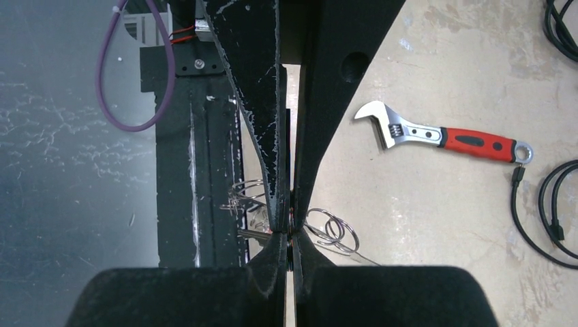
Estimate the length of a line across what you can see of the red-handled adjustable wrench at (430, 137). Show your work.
True span ≈ 24.4 cm
Edges: (354, 116), (521, 164)
Apparent span = √((521 - 354)² + (164 - 116)²) = 174 px
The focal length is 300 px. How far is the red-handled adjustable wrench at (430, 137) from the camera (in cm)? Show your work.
Distance = focal length × true span / apparent span = 300 × 24.4 / 174 = 42.1 cm
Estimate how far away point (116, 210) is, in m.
0.38
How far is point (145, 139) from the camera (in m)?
0.39
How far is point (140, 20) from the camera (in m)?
0.41
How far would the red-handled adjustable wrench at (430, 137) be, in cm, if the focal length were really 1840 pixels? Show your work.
Distance = focal length × true span / apparent span = 1840 × 24.4 / 174 = 258.0 cm
